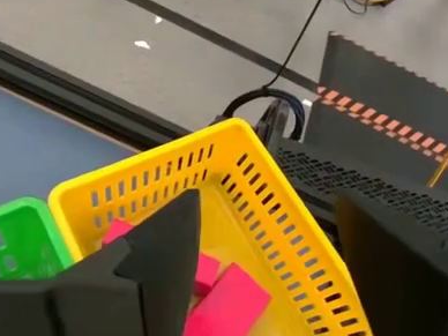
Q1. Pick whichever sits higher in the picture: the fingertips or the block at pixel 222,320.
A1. the fingertips

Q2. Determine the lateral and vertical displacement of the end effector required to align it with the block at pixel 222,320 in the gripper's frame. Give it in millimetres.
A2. left 16 mm / down 97 mm

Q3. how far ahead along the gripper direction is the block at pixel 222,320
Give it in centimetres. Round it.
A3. 5 cm

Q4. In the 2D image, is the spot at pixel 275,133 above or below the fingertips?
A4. above

